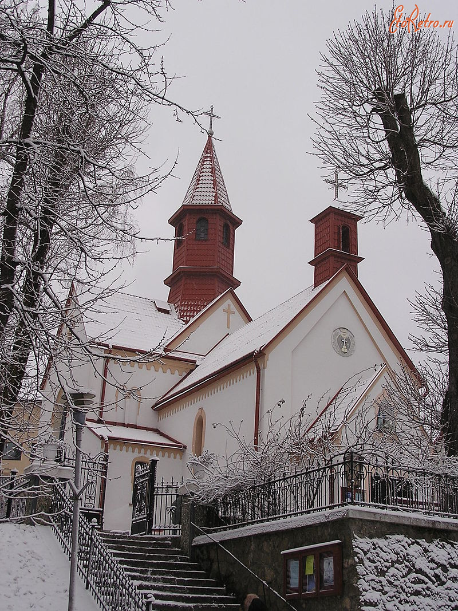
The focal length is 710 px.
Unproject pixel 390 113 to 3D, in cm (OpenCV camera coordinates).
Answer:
(293, -347, 1281)

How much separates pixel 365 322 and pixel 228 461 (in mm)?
5628

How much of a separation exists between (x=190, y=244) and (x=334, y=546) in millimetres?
20637

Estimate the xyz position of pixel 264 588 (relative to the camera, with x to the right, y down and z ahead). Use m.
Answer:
(0.56, 4.43, 11.09)

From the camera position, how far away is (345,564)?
944 centimetres

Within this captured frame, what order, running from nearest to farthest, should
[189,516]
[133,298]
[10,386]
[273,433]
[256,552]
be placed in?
[10,386] → [256,552] → [189,516] → [273,433] → [133,298]

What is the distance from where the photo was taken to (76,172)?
7.71m

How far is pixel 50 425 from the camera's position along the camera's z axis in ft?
24.8

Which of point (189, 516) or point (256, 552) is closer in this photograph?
point (256, 552)

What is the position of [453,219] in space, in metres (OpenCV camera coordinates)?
(3.92, -1.50, 12.38)

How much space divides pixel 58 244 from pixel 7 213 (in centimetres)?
185

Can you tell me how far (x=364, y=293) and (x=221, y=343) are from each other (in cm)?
715

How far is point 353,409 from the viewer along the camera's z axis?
54.1 ft

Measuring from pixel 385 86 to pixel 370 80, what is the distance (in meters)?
0.30

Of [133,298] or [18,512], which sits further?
[133,298]

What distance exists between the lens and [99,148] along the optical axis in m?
8.23

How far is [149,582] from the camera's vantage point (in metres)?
11.5

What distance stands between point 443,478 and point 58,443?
588 cm

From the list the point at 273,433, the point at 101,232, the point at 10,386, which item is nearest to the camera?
the point at 10,386

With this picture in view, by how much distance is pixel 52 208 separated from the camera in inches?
297

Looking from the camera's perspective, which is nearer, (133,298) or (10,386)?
(10,386)

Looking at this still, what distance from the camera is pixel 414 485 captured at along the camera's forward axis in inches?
419

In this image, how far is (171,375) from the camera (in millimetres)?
24734
